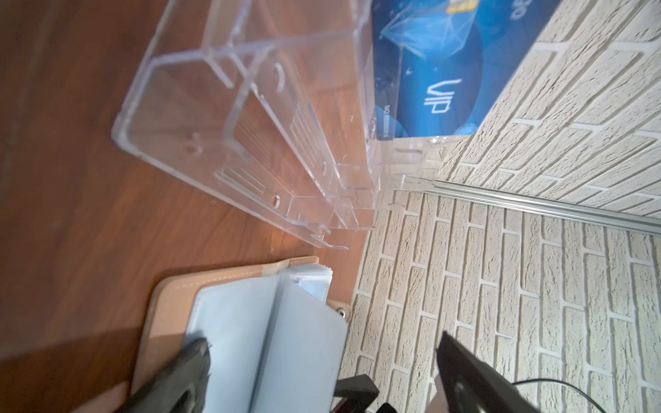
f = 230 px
Prompt: whether pixel 462,234 is farther from the viewer than the blue VIP card at 447,71
Write 1 for yes and 0 for no.
Response: 1

Prompt: Estimate the distance that separates the blue VIP card at 447,71 and pixel 425,360. Answer in cm. A rough figure will do.
Response: 70 centimetres

Prompt: Which is the closer of the two, pixel 409,65 or pixel 469,289?
Response: pixel 409,65

Prompt: Could you estimate how far pixel 587,399 is from the camera (cm)? A rough figure will do.
Response: 52 centimetres

Prompt: Range to pixel 505,317 (cm)? A rough figure will do.
Response: 61 centimetres

Prompt: Depth of pixel 425,360 from the viewer (cm)? A rough figure will do.
Response: 61 centimetres

